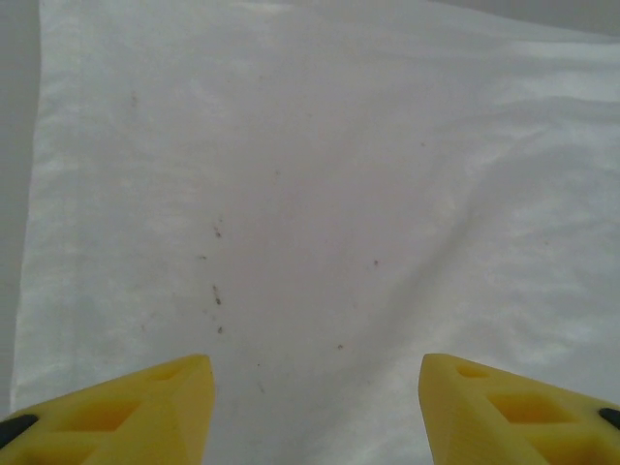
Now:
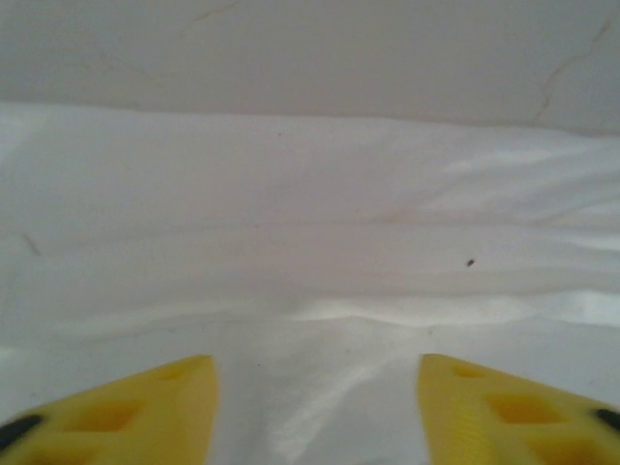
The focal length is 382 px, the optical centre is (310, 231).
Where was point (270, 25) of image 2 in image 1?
[384, 82]
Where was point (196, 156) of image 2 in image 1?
[319, 178]
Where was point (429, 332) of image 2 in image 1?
[507, 354]
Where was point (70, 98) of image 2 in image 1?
[225, 122]
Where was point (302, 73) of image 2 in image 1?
[408, 121]
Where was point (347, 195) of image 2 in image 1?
[440, 224]
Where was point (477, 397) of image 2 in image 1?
on the gripper
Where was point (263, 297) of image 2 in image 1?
[366, 304]
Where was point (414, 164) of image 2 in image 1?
[496, 205]
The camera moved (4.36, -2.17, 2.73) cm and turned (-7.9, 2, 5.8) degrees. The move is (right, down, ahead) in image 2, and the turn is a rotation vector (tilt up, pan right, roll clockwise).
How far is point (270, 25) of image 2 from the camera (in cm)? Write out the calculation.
Same point in image 1: (384, 82)
Lens distortion: small
Without the rotation = (384, 82) rotated by (7.9, -2, -5.8) degrees = (356, 12)
Shift in x = 356 - 270 = 86 px
Pixels from centre = 356 - 310 = 46 px
Depth = (focal length * move right - pixels from centre * move ahead) / shift = (382 * 4.36 - 46 * 2.73) / 86 = (1665.52 - 125.58) / 86 = 1539.94 / 86 = 17.9 cm
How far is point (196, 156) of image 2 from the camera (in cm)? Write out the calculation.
Same point in image 1: (319, 178)
Lens distortion: small
Without the rotation = (319, 178) rotated by (7.9, -2, -5.8) degrees = (297, 123)
Shift in x = 297 - 196 = 101 px
Pixels from centre = 297 - 310 = -13 px
Depth = (focal length * move right - pixels from centre * move ahead) / shift = (382 * 4.36 - (-13) * 2.73) / 101 = (1665.52 - (-35.49)) / 101 = 1701.01 / 101 = 16.8 cm
